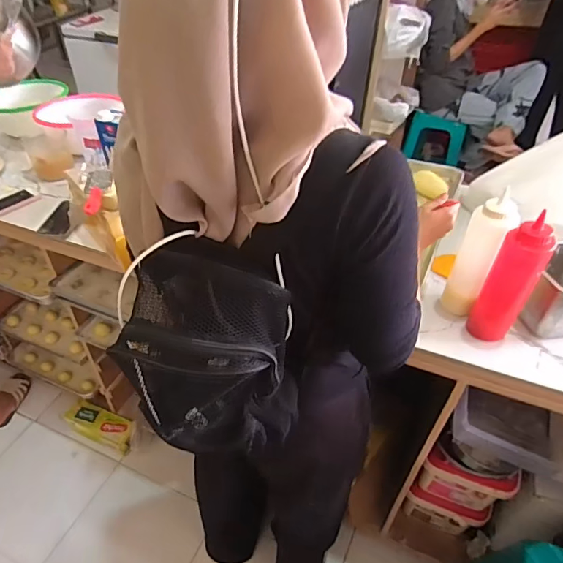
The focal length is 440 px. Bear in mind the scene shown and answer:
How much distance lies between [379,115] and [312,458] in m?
2.13

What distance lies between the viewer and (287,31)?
39.8cm

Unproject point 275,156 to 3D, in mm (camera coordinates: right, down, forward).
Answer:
(-9, -113, 449)

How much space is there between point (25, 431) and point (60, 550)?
473 millimetres

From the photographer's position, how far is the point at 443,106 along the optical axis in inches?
102.71

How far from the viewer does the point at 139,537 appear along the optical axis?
3.924 ft

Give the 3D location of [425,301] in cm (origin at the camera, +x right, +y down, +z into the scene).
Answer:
(26.9, 4.8, 87.6)

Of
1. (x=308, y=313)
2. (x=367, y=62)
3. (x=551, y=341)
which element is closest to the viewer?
(x=308, y=313)

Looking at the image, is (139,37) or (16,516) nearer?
(139,37)

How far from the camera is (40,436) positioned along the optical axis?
142.8 cm

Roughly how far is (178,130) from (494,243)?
21.00 inches

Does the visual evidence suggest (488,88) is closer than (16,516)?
No

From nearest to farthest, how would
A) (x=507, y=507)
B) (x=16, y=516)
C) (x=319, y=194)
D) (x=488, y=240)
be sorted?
(x=319, y=194)
(x=488, y=240)
(x=507, y=507)
(x=16, y=516)

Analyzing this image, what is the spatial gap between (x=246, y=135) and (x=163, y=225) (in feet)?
0.52

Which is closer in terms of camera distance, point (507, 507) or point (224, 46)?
point (224, 46)

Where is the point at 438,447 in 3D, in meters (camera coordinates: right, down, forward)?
(0.349, 0.382, 0.985)

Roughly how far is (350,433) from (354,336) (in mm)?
266

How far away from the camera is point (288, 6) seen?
38.9 centimetres

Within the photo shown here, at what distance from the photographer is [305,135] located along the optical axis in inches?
16.97

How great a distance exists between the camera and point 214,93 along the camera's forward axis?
0.40 metres

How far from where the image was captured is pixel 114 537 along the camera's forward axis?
1194mm

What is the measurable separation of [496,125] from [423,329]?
2.07 meters

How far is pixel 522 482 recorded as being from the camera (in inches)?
40.63
